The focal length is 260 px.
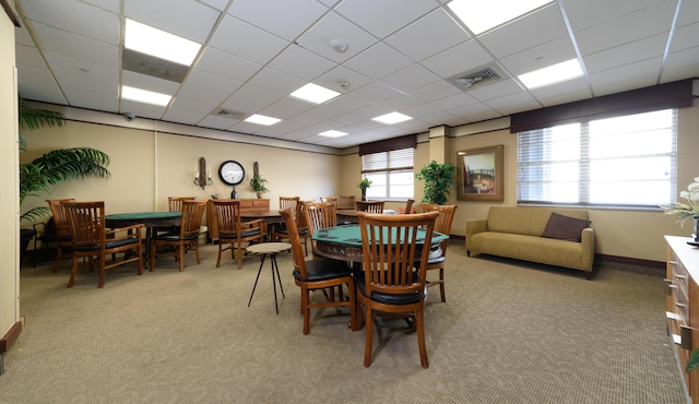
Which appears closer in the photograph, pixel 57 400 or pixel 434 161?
pixel 57 400

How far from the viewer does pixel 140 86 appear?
375 cm

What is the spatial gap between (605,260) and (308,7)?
17.9ft

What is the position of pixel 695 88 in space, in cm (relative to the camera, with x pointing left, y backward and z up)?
(-452, -338, 148)

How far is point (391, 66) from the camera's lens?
3.12m

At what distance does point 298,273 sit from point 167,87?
3569 millimetres

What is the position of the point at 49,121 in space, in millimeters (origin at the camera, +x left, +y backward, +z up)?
(5093, -4395, 1364)

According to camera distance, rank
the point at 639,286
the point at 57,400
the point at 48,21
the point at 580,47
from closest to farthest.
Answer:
1. the point at 57,400
2. the point at 48,21
3. the point at 580,47
4. the point at 639,286

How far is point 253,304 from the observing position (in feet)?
8.76

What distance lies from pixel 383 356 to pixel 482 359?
68 cm

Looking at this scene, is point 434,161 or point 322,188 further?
point 322,188

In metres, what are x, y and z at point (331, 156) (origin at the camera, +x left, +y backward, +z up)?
(0.59, -8.52, 1.49)

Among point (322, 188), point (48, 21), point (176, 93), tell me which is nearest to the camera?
point (48, 21)

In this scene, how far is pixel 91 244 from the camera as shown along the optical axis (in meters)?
3.09

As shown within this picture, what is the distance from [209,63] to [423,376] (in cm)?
373

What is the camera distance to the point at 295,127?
591 centimetres

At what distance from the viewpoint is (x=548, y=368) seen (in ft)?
5.60

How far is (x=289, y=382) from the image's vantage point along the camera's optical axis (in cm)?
158

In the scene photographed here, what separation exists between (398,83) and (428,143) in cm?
309

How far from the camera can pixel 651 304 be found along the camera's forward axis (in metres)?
2.67

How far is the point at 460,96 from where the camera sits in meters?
4.09

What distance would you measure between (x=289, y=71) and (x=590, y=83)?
4.08m
